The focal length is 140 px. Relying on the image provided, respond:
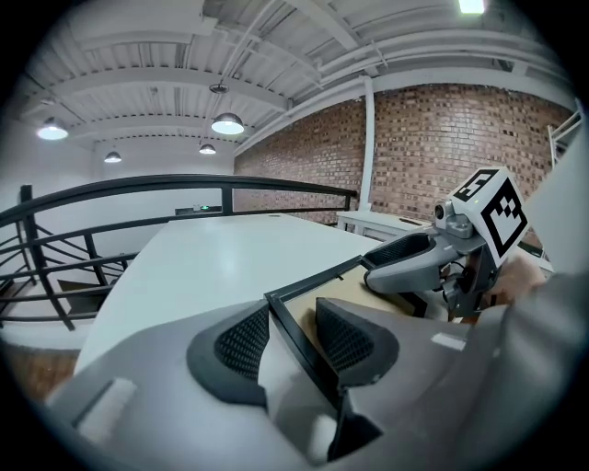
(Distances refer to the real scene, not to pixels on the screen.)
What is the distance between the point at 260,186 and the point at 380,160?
1511 mm

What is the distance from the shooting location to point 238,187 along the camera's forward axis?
0.79 meters

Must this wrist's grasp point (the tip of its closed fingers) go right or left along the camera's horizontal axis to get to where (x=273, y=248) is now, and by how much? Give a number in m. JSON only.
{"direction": "left", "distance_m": 0.055}

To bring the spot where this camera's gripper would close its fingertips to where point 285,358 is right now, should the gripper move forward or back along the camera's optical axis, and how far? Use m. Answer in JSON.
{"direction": "back", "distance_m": 0.022}

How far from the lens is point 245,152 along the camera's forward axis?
4.38 m

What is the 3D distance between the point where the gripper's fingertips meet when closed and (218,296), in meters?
0.11

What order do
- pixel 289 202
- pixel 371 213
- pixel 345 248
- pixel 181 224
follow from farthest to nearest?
pixel 289 202
pixel 371 213
pixel 181 224
pixel 345 248

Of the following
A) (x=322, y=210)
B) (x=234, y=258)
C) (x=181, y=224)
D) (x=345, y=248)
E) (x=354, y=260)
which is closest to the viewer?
(x=354, y=260)

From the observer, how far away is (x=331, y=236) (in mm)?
423

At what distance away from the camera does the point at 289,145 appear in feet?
8.77

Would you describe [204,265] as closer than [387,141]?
Yes

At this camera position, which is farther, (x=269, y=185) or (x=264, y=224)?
(x=269, y=185)

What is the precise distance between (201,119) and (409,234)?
4.93m

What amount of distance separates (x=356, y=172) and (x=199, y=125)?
4222 millimetres

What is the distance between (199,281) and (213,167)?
6.00 m

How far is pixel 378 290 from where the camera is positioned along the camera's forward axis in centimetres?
13.2

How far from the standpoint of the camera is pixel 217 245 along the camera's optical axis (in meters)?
0.31

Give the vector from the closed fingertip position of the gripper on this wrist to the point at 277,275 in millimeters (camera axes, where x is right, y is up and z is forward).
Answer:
(-34, -14, 100)

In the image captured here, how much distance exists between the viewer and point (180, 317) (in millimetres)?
107

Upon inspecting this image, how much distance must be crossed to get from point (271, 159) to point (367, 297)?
3684 mm

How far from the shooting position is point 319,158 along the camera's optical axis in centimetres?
216.3

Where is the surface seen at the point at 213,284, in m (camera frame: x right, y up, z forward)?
(-0.113, -0.073, 0.171)

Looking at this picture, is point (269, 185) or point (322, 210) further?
point (322, 210)

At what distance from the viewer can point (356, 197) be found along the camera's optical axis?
1.78m

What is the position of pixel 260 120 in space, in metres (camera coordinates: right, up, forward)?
(-0.975, 3.285, 3.348)

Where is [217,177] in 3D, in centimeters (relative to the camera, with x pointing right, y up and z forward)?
(-42.3, 30.5, 68.1)

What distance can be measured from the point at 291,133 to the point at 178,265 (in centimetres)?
320.7
